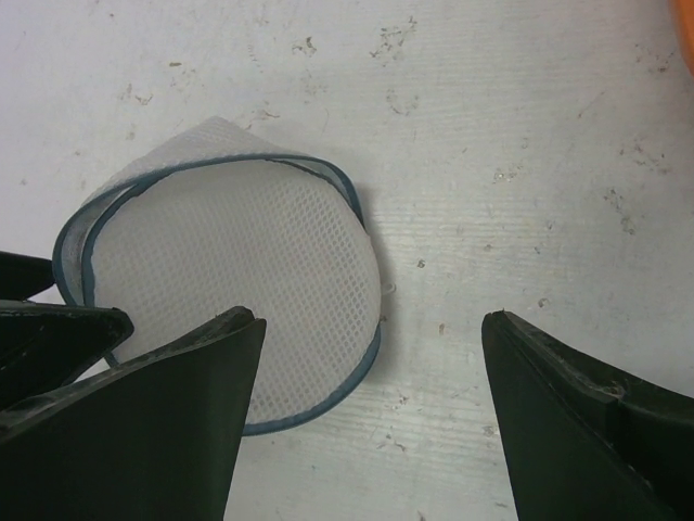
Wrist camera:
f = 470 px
Check whether the distance from the camera to the spot at pixel (448,475) exceeds 10 cm.
Options: No | Yes

Yes

For this image, is the spot at pixel (267,267) less than 20 cm away from the camera?
Options: Yes | No

No

Identify the one closer to the camera: the spot at pixel (349,422) or the spot at pixel (203,392).
Options: the spot at pixel (203,392) | the spot at pixel (349,422)

the spot at pixel (203,392)

Not the pixel distance, the real one: how far is the spot at pixel (267,267) from the spot at pixel (448,475)?
Options: 16.6 cm | 31.3 cm | 8.8 cm | 58.8 cm

16.6 cm

Checking: how far is the spot at pixel (408,435) from my camera right now?
Options: 13.6 cm | 29.3 cm | 6.3 cm | 63.1 cm

29.3 cm

Measure the straight-line distance from the spot at pixel (349,422) to the spot at pixel (609,130).
Options: 24.2 cm | 39.1 cm

24.2 cm

Roughly how far is the spot at pixel (203,392) from the spot at pixel (563,53) in the actual scene?
Options: 28.5 cm | 48.7 cm

28.5 cm

Find the distance between the spot at pixel (609,130) and the camera.
Options: 51.7 cm | 26.4 cm

26.4 cm

